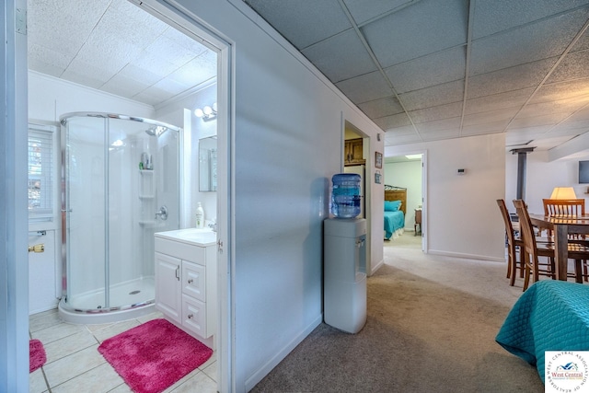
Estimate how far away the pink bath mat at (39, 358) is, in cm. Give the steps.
Opposite edges: (31, 338), (31, 372)
Physical size ≈ 25.6 cm
Size in the image = 372 - 338 = 34 px
Focal length ≈ 230 px
Depth = focal length * physical size / size in the image = 230 * 25.6 / 34 = 173.2 cm
